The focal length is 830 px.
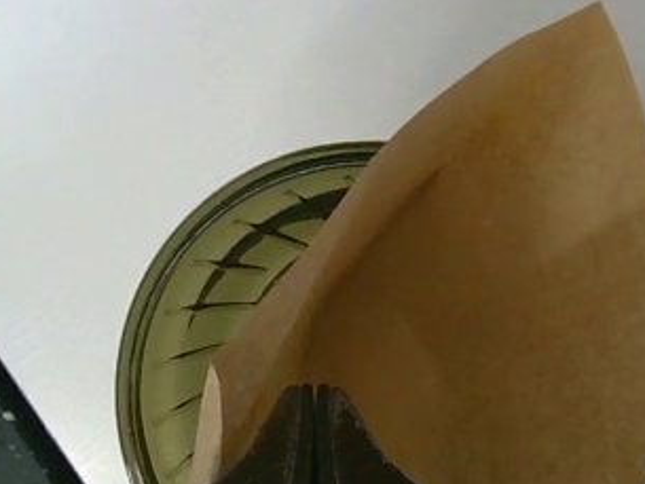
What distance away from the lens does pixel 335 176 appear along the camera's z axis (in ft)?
0.543

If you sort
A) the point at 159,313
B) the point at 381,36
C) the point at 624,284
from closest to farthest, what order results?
the point at 624,284, the point at 159,313, the point at 381,36

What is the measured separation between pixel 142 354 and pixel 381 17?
0.232m

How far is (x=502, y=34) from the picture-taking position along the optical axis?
349 millimetres

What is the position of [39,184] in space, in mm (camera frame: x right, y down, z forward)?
(-140, -28, 410)

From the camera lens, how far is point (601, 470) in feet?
0.396

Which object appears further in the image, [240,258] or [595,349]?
[240,258]

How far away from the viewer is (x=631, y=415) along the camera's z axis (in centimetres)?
12.0

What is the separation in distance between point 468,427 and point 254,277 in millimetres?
65

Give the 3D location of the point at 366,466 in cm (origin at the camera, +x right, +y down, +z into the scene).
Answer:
(0.5, 2.8, 10.1)

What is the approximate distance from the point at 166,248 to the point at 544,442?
0.084 meters

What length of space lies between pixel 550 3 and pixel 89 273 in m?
0.243

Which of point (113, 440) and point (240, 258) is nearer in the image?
point (240, 258)

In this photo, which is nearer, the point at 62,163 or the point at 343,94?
the point at 343,94

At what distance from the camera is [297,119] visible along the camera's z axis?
374mm

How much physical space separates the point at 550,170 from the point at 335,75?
25.2cm

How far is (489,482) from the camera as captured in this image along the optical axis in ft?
0.430

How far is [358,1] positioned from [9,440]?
10.92 inches

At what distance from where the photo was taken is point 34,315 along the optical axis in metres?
0.415

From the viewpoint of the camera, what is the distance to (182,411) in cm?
18.0

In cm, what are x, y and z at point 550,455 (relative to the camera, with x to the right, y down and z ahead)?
(3.5, 3.3, 12.5)

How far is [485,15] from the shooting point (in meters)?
0.351

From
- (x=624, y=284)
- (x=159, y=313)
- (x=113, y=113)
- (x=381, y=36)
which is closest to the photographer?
(x=624, y=284)
